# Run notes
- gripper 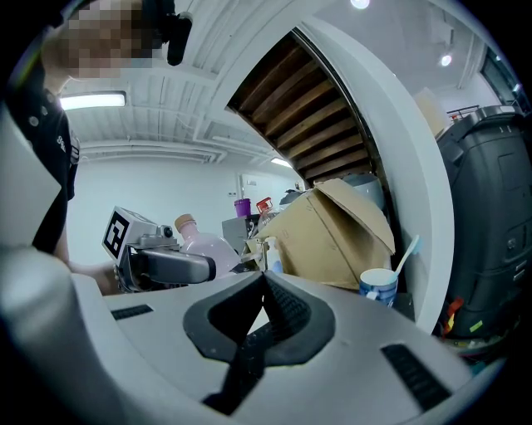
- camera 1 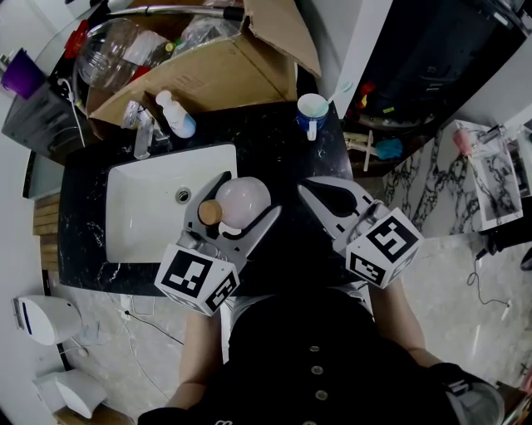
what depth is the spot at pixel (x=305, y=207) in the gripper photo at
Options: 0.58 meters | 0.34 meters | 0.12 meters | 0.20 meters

0.34 meters

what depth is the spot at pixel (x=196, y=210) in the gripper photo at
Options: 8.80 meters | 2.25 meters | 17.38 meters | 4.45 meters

2.25 meters

